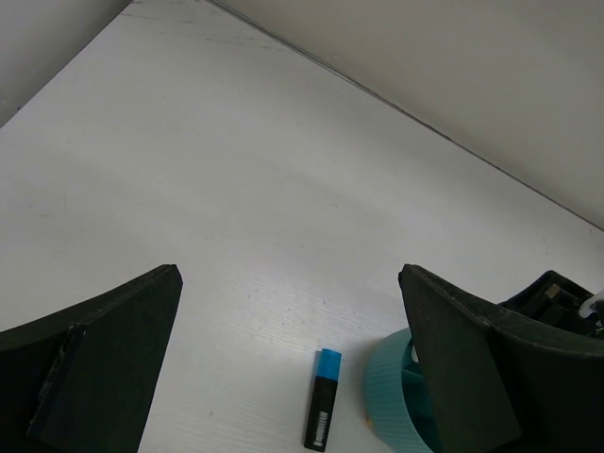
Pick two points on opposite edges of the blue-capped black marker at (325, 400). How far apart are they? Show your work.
Actual size ≈ 2.6 cm
Opposite edges: (311, 398), (334, 402)
Size in pixels = √((334 − 311)² + (402 − 398)²) = 23 px
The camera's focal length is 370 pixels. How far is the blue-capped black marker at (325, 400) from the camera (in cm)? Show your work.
Depth = focal length × actual size / size in pixels = 370 × 2.6 / 23 = 41.8 cm
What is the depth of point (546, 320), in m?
0.234
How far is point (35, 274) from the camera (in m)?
0.357
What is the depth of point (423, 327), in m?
0.124
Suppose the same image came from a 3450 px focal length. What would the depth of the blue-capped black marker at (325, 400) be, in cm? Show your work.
Depth = focal length × actual size / size in pixels = 3450 × 2.6 / 23 = 390.0 cm
